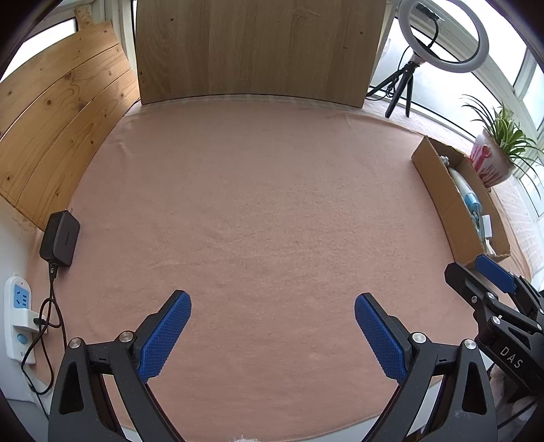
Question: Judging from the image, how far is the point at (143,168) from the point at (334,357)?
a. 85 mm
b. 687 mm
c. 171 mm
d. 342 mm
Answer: d.

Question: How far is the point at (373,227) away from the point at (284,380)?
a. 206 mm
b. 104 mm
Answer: a.

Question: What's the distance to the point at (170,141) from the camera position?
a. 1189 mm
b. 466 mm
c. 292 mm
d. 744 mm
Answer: c.

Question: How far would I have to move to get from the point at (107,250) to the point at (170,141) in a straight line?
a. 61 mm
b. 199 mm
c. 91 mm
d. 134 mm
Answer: b.

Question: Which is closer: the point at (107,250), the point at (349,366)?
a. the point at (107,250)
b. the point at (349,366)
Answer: b.

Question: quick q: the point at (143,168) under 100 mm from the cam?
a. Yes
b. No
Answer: b.

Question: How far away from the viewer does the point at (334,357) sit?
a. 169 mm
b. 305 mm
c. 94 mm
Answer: a.

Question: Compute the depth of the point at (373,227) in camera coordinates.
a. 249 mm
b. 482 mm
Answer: a.

